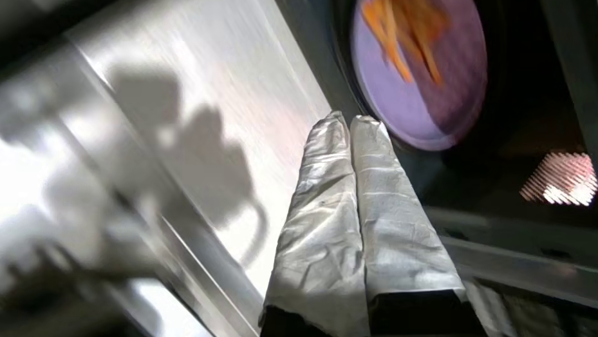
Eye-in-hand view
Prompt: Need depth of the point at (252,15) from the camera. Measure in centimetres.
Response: Approx. 42 cm

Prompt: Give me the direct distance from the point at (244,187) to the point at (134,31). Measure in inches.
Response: Approx. 7 in

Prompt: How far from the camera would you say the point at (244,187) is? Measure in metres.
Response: Approx. 0.42 m

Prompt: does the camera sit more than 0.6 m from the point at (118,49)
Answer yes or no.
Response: No

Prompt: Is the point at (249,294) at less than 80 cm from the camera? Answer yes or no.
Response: Yes

